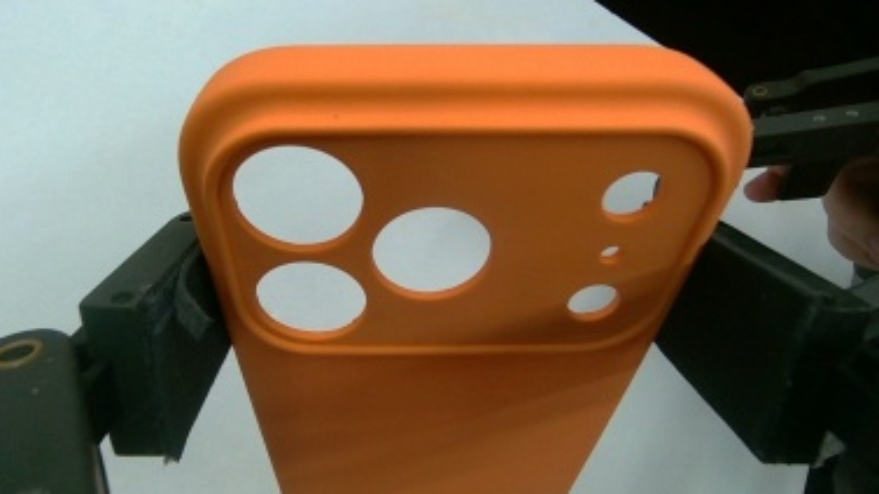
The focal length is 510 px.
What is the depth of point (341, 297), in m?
0.24
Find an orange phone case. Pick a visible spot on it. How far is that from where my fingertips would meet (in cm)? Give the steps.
Where the fingertips would meet: pixel (430, 252), depth ≈ 11.2 cm
Orange phone case: pixel (437, 404), depth ≈ 9.2 cm
Ahead = object depth - fingertip depth = 9.2 - 11.2 = -2.0 cm
Right of the fingertips ≈ -0.1 cm
Down from the fingertips ≈ 2.6 cm
Distance = sqrt(ahead^2 + right^2 + down^2) = sqrt((-2.0)^2 + (-0.1)^2 + 2.6^2) = 3.3 cm
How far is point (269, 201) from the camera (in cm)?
26.2
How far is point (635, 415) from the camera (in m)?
0.25
